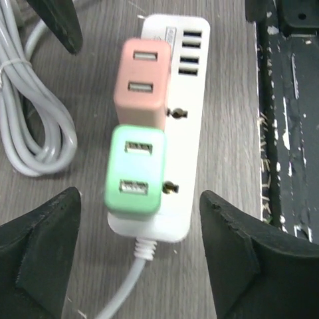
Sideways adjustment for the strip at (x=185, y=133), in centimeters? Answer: 3 centimeters right
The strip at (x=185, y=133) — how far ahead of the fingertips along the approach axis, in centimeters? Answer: around 5 centimeters
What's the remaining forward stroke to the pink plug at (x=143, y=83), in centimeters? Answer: around 4 centimeters
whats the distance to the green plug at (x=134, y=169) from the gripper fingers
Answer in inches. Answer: around 1 inch
